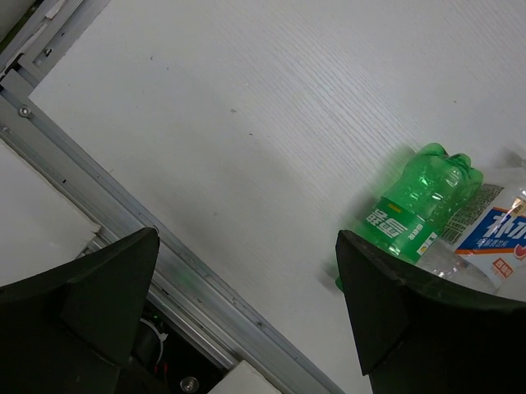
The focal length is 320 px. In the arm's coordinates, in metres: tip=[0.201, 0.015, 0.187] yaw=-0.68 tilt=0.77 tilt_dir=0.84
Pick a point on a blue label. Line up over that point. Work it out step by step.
Blue label: at (499, 231)
Going straight down, the gripper lands at: (245, 195)
Gap right in the picture ≈ 0.212 m
Gap up in the picture ≈ -0.024 m
Picture right, in the arm's axes = (cos(yaw), sin(yaw)) = (cos(-0.68), sin(-0.68)) = (0.778, -0.629)
Picture up, in the arm's axes = (-sin(yaw), cos(yaw)) = (0.629, 0.778)
Move = gap right × picture right + gap up × picture up = 0.212 × (0.778, -0.629) + (-0.024) × (0.629, 0.778) = (0.150, -0.152) m
New position = tip + move = (0.201, 0.015) + (0.150, -0.152) = (0.351, -0.137) m
Distance to move = √(0.150² + (-0.152)²) = 0.214 m
Lined up before moving (within 0.02 m)? 0.214 ≥ 0.02, so no
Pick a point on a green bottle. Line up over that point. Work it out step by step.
Green bottle: at (437, 184)
Going straight down, the gripper lands at: (245, 195)
Gap right in the picture ≈ 0.165 m
Gap up in the picture ≈ 0.015 m
Picture right, in the arm's axes = (cos(yaw), sin(yaw)) = (cos(-0.68), sin(-0.68)) = (0.778, -0.629)
Picture up, in the arm's axes = (-sin(yaw), cos(yaw)) = (0.629, 0.778)
Move = gap right × picture right + gap up × picture up = 0.165 × (0.778, -0.629) + 0.015 × (0.629, 0.778) = (0.138, -0.092) m
New position = tip + move = (0.201, 0.015) + (0.138, -0.092) = (0.339, -0.077) m
Distance to move = √(0.138² + (-0.092)²) = 0.166 m
Lined up before moving (within 0.02 m)? 0.166 ≥ 0.02, so no
